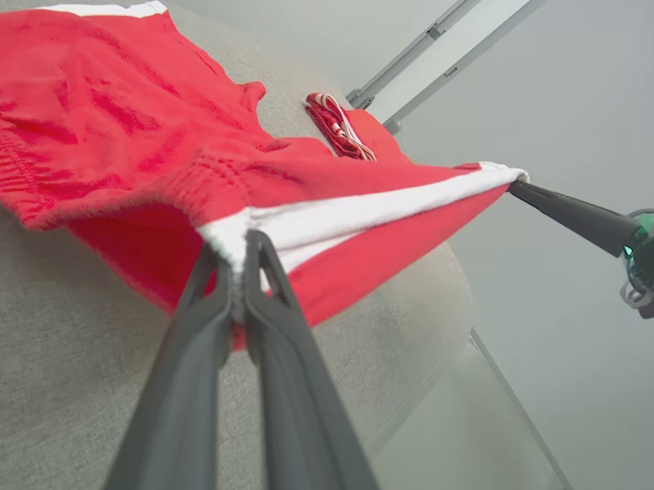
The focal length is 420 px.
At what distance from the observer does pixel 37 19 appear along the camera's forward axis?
21.2 centimetres

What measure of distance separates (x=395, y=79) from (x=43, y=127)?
3.712 ft

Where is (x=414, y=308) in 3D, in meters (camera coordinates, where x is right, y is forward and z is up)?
(0.086, 0.444, -0.063)

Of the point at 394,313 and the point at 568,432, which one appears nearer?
the point at 394,313

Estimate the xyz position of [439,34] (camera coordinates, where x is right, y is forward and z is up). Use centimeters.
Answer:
(28.7, 108.3, 54.2)

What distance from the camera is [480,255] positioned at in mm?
1290

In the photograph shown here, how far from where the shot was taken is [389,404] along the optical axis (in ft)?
1.120

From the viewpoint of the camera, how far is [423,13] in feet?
3.467

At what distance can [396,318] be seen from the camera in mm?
408

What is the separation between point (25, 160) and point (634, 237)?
14.32 inches

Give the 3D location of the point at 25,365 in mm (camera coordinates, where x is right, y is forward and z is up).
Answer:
(-124, 155, -51)

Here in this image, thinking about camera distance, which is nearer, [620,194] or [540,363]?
[620,194]

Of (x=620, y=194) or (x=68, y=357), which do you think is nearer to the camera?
(x=68, y=357)

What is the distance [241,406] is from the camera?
233 millimetres

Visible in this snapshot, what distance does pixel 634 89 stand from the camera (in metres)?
0.932

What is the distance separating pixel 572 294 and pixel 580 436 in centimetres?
34.9

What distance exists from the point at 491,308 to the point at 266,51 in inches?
41.30

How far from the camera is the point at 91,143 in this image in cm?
20.3

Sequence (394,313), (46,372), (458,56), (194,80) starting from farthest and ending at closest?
(458,56) → (394,313) → (194,80) → (46,372)

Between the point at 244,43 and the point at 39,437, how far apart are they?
0.470m

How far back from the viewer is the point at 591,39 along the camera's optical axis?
3.093 feet

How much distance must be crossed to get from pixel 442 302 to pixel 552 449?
925 millimetres

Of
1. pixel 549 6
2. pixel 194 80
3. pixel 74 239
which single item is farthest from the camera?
pixel 549 6
